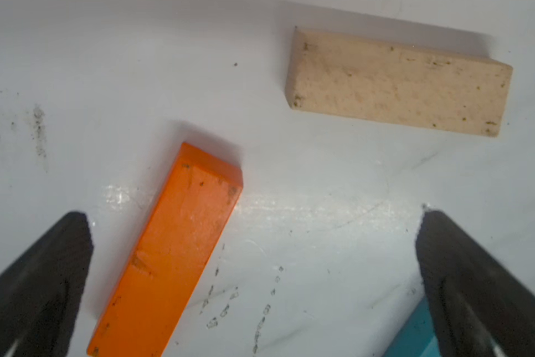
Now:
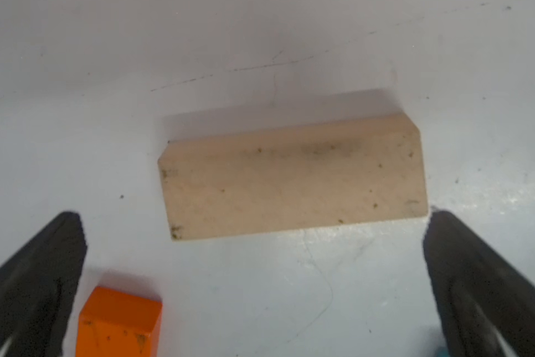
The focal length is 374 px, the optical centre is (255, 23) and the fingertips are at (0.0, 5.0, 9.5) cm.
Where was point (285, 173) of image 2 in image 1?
[405, 74]
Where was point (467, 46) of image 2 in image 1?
out of view
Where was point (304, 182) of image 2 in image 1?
[417, 86]
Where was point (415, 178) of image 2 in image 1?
[499, 105]
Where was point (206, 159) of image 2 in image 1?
[345, 44]
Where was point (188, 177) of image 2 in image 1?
[324, 55]
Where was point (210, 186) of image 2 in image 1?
[341, 68]
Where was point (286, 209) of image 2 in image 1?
[395, 105]
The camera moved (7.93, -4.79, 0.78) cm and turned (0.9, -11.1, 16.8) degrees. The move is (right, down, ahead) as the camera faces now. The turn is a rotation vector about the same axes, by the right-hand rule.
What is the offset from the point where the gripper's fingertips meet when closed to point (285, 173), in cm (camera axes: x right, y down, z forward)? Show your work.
In image 1: (405, 74)
Lens distortion: small
Without the rotation = (405, 74) rotated by (-0.9, 11.1, -16.8) degrees = (507, 24)
Shift in x = 507 − 285 = 222 px
Pixels from centre = 507 − 255 = 252 px
Depth = (focal length × move right − pixels from centre × move ahead) / shift = (374 × 7.93 − 252 × 0.78) / 222 = (2965.82 − 196.56) / 222 = 2769.26 / 222 = 12.5 cm
Right of the camera ≈ 1.0 cm
Down from the camera ≈ 4.7 cm
Offset = (right, down, depth) − fingertips = (1.0, 4.7, 12.5) − (0.0, 5.0, 9.5) = (1.0, -0.3, 3.0) cm
Between the fingers? no
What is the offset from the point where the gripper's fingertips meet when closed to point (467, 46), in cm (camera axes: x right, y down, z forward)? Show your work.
In image 1: out of view, so can't triangulate
Depth by eye ≈ 12.8 cm
Right of the camera = (x − centre x) × depth / focal length = (467 − 255) × 12.8 / 374 = 7.3 cm
Down from the camera = (y − centre y) × depth / focal length = (46 − 23) × 12.8 / 374 = 0.8 cm
Offset = (right, down, depth) − fingertips = (7.3, 0.8, 12.8) − (0.0, 5.0, 9.5) = (7.3, -4.2, 3.3) cm
Between the fingers? no
